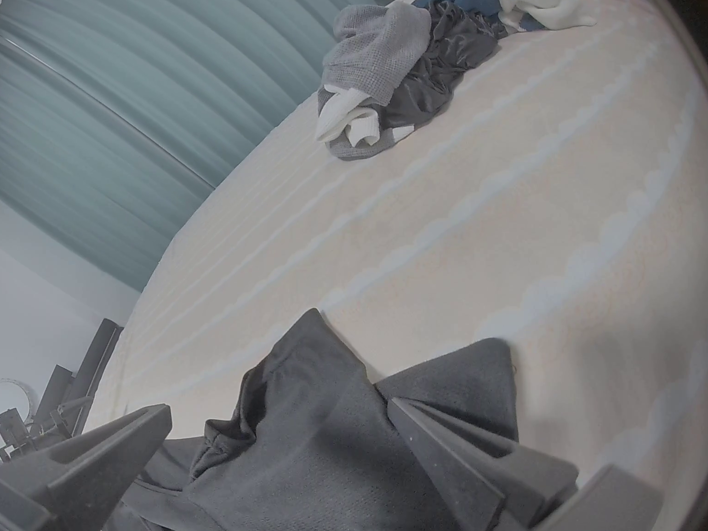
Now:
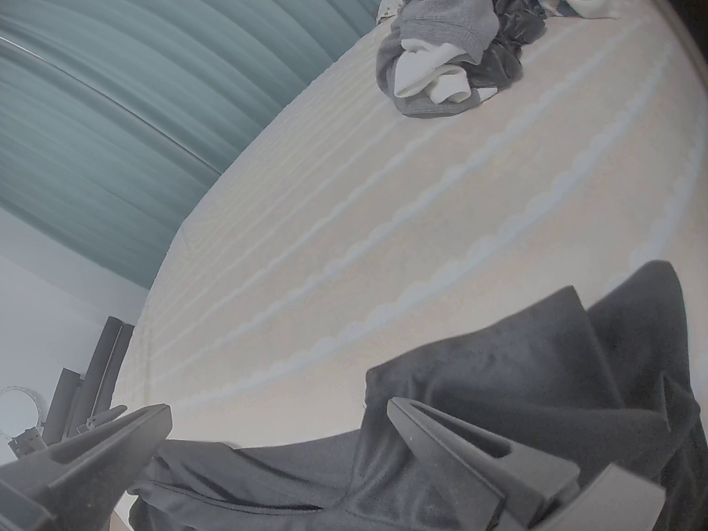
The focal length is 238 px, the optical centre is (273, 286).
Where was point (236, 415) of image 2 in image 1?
hidden
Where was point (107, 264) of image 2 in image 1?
[106, 267]
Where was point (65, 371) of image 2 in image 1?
[57, 368]
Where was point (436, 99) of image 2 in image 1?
[352, 143]
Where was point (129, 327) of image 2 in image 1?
[120, 329]
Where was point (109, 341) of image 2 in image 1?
[102, 342]
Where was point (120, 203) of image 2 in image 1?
[121, 211]
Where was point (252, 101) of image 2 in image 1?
[246, 121]
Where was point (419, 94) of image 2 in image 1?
[338, 138]
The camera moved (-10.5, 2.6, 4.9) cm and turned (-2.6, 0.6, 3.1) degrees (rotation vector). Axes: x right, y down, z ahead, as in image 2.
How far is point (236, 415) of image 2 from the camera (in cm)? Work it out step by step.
Match in image 1: hidden, so can't triangulate
Depth by eye: about 24.4 cm
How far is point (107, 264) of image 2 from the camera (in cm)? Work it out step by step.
Match in image 1: (106, 267)
Lens distortion: too large to triangulate
Depth by eye: about 213.8 cm
